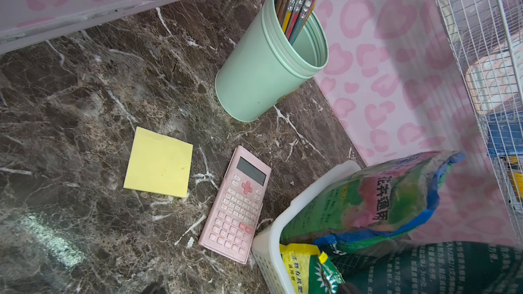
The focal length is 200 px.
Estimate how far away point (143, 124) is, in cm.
27.6
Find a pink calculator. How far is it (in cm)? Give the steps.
Pixel: (234, 215)
Endpoints: (221, 254), (259, 159)
Span in the image = sqrt((259 - 221)**2 + (254 - 159)**2) = 102 px
Real span ~ 15.8 cm
Distance = focal length * real span / span in the image = 200 * 15.8 / 102 = 31.0 cm
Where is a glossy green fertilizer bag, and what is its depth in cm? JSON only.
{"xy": [377, 204], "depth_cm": 21.0}
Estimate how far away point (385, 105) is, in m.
0.530
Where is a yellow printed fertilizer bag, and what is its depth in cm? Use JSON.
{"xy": [315, 275], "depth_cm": 23.4}
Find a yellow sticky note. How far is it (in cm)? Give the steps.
Pixel: (159, 163)
Endpoints: (154, 192), (166, 136)
Span in the image = sqrt((166 - 154)**2 + (192 - 136)**2) = 57 px
Real span ~ 7.4 cm
Distance = focal length * real span / span in the image = 200 * 7.4 / 57 = 26.0 cm
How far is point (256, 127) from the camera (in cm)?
39.4
